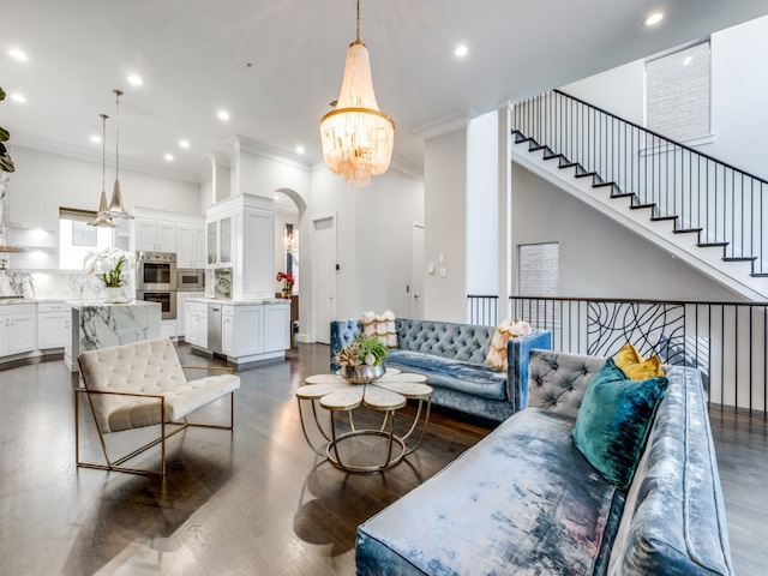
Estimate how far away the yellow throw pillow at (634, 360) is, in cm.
173.4
